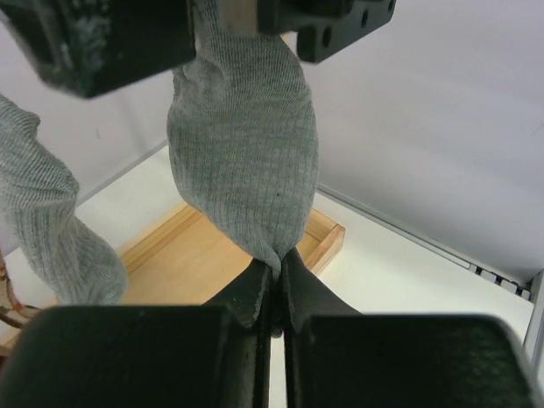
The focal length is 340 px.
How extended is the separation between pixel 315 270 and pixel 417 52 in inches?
12.48

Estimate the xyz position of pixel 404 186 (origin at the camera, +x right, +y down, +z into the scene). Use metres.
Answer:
(0.222, -0.029, 0.570)

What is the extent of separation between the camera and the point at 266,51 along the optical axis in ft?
0.34

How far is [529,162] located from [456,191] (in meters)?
0.11

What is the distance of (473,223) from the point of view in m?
0.53

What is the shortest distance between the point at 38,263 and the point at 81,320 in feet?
0.40

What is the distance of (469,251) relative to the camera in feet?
1.82

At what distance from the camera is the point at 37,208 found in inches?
4.60

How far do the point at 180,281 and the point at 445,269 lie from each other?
401 mm

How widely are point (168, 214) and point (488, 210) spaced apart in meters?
0.49

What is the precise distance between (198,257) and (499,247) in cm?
47.4

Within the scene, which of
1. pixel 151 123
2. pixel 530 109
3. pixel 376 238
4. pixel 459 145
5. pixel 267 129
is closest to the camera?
pixel 267 129

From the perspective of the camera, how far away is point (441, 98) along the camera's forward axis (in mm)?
443

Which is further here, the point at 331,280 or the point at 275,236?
the point at 331,280

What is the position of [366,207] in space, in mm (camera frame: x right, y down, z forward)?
(176, 7, 636)

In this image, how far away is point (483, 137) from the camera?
439 mm

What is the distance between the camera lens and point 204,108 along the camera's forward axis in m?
0.11

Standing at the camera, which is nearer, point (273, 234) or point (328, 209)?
point (273, 234)

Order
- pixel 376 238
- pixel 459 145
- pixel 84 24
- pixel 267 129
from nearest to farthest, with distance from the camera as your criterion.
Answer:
pixel 84 24, pixel 267 129, pixel 459 145, pixel 376 238

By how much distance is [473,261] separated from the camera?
543 mm

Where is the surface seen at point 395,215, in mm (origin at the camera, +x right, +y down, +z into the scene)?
(226, 22, 623)

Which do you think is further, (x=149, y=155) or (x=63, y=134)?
(x=149, y=155)

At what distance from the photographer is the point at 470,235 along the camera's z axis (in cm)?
54.4
